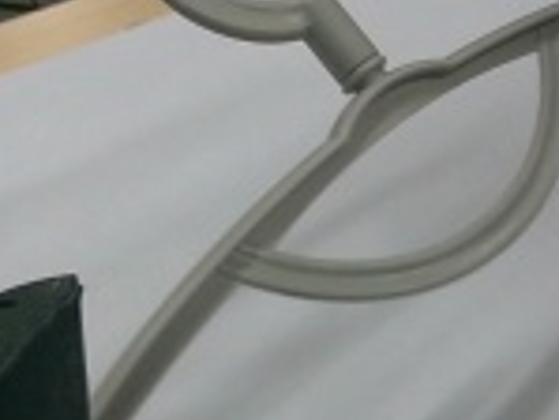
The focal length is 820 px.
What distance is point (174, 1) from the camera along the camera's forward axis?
0.652 ft

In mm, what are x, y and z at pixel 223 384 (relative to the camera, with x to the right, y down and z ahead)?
(-19, 60, 278)

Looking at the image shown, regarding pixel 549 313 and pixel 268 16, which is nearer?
pixel 268 16

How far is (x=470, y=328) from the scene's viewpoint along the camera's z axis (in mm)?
301

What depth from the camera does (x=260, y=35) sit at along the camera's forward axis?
203 millimetres

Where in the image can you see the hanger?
(414, 155)

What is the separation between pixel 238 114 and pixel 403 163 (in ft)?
0.293

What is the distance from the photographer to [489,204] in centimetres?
36.0

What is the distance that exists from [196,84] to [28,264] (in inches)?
6.15

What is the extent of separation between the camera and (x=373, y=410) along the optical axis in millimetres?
270

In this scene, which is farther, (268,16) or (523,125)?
(523,125)

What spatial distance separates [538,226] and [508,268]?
0.033 m

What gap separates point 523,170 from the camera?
1.168 ft

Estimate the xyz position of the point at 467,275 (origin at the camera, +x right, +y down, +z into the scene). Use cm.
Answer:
(7.4, 2.6, 31.5)

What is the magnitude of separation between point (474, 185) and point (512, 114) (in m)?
0.068

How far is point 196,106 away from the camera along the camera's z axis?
424 millimetres

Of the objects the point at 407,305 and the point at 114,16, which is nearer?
the point at 407,305

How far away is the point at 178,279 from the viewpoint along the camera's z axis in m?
0.320
